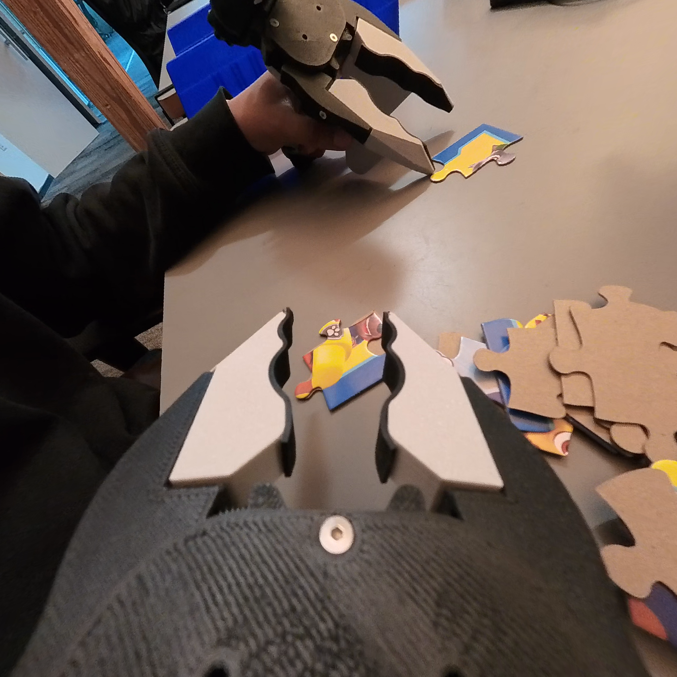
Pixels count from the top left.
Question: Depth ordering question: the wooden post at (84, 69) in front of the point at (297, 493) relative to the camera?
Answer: nope

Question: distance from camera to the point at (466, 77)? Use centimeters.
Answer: 29.9 centimeters

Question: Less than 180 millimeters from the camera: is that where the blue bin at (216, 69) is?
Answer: nope

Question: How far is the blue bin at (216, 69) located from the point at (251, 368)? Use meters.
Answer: 0.408 meters

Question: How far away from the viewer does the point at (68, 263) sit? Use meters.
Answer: 0.283 meters

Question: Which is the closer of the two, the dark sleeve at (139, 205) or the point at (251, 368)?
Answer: the point at (251, 368)

